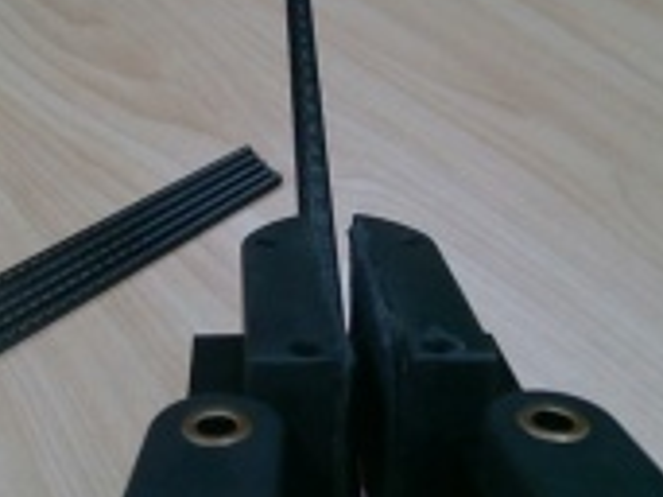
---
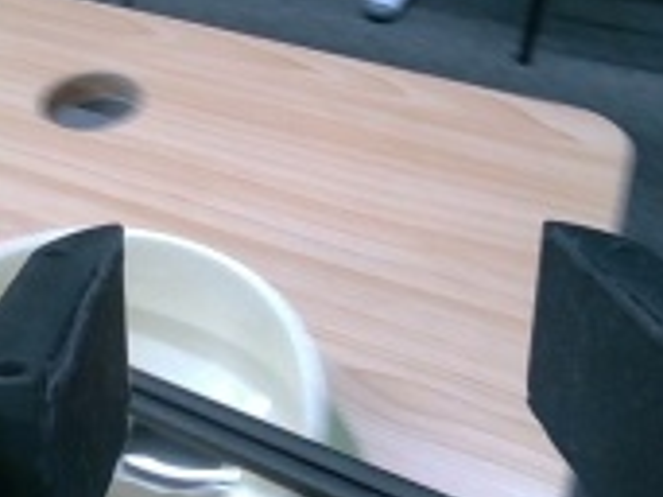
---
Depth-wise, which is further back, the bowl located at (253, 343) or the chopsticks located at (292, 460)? The bowl
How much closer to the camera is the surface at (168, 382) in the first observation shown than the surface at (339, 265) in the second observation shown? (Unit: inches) 3.2 inches
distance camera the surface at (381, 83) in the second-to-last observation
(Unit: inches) About 13.8 inches
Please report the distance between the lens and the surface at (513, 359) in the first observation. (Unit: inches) About 10.6 inches
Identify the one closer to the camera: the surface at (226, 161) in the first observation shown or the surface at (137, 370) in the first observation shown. The surface at (137, 370) in the first observation shown
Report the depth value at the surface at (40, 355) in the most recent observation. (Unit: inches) About 2.8 inches
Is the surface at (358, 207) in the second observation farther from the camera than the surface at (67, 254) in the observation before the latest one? Yes
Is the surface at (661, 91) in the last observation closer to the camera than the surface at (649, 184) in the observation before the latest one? No
